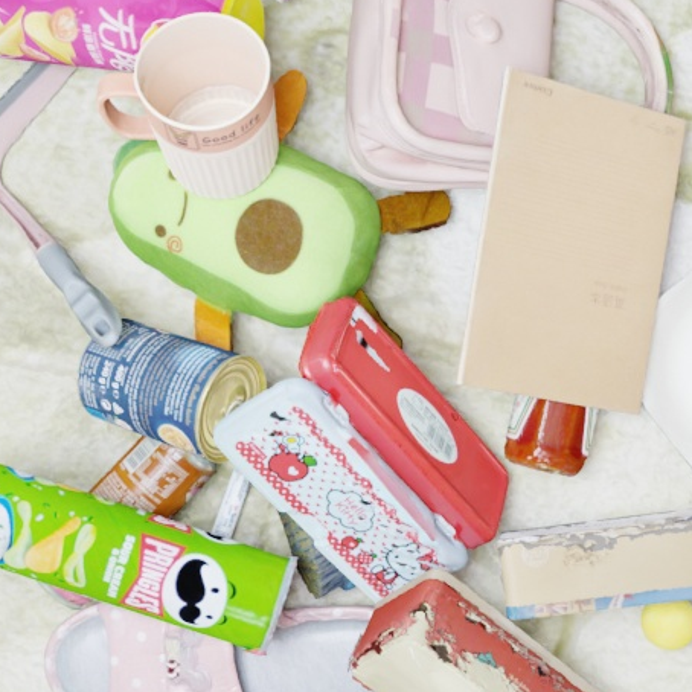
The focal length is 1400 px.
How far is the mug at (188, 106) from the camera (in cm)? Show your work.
Opposite edges: (197, 13), (197, 196)
True size ≈ 12.0 cm
Size in pixels = 196 - 13 = 183 px
Distance = focal length · true size / size in pixels = 1400 · 12.0 / 183 = 91.8 cm
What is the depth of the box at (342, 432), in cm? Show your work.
Opposite edges: (278, 383), (465, 566)
True size ≈ 17.9 cm
Size in pixels = √((465 - 278)² + (566 - 383)²) = 262 px
Distance = focal length · true size / size in pixels = 1400 · 17.9 / 262 = 95.6 cm
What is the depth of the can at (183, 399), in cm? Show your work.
Opposite edges: (90, 341), (242, 402)
True size ≈ 11.3 cm
Size in pixels = √((242 - 90)² + (402 - 341)²) = 164 px
Distance = focal length · true size / size in pixels = 1400 · 11.3 / 164 = 96.5 cm
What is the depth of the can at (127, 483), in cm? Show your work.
Opposite edges: (180, 451), (50, 591)
True size ≈ 13.9 cm
Size in pixels = √((180 - 50)² + (591 - 451)²) = 191 px
Distance = focal length · true size / size in pixels = 1400 · 13.9 / 191 = 101.9 cm
